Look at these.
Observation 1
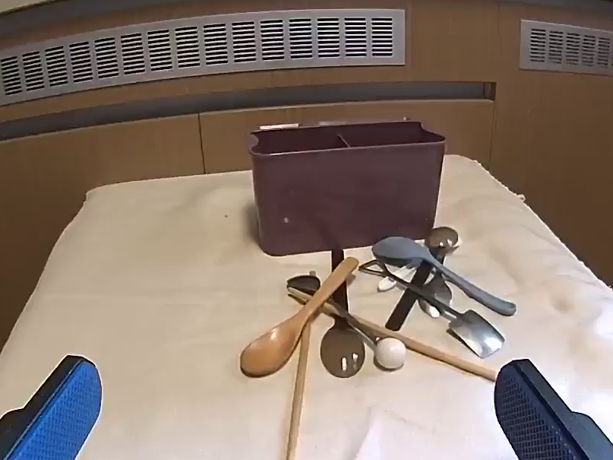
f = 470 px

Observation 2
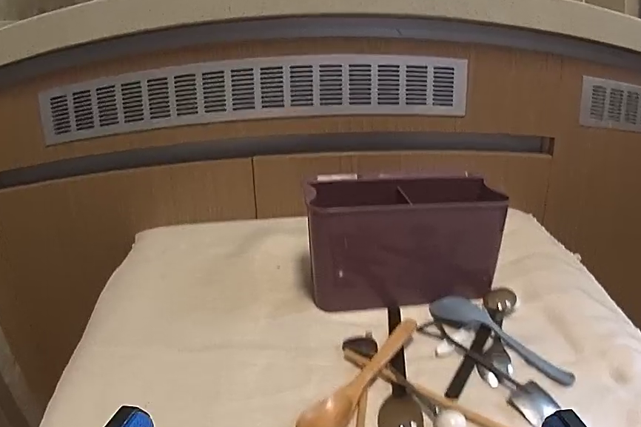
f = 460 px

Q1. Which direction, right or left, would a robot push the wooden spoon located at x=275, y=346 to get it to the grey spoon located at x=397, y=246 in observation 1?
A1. right

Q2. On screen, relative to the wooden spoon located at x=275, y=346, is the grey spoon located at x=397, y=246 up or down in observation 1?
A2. up

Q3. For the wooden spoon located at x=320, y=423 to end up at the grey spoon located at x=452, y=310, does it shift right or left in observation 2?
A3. right

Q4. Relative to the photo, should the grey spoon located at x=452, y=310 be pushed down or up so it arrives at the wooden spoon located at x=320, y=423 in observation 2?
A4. down

